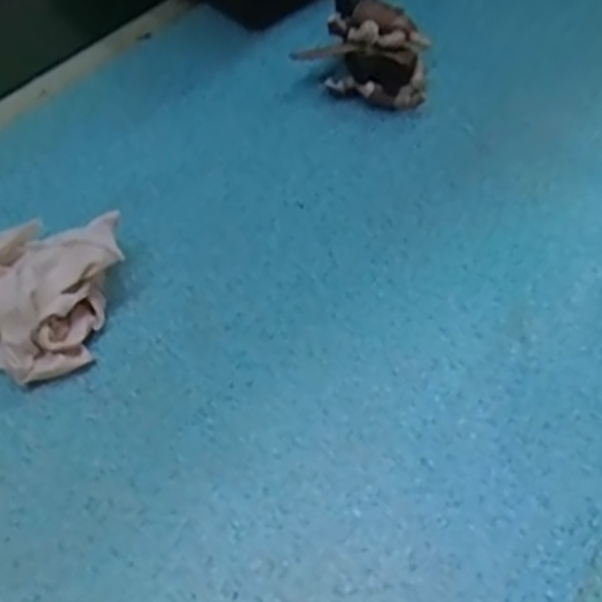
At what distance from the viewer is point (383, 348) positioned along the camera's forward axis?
0.372 meters

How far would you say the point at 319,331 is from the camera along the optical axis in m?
0.380

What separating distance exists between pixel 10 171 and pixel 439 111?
0.825 feet

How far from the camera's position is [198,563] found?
315mm

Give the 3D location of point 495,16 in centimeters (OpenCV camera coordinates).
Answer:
(12.4, -18.1, 49.8)

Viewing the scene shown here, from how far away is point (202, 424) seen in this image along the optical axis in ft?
1.154

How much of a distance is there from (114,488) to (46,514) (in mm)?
29

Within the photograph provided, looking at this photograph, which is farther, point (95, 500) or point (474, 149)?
point (474, 149)

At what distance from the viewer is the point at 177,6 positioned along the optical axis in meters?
0.529

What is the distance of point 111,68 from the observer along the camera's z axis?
1.622 ft

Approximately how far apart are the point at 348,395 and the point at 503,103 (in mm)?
212

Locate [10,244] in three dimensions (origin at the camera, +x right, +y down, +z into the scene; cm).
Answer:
(-14.1, -2.8, 38.1)

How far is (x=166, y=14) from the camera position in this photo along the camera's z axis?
20.75 inches

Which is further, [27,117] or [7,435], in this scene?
[27,117]

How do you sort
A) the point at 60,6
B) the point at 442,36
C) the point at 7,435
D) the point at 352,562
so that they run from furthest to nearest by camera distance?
1. the point at 60,6
2. the point at 442,36
3. the point at 7,435
4. the point at 352,562

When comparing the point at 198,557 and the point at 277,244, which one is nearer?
the point at 198,557

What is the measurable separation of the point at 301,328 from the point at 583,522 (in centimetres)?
15.1

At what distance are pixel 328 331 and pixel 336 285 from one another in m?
0.027

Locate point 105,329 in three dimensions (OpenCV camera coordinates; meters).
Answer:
(-0.095, 0.014, 0.380)

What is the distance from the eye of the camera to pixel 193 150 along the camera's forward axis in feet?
1.506

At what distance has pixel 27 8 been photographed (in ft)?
2.307

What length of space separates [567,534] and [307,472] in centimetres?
10.9

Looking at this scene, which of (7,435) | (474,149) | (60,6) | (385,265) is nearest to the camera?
(7,435)
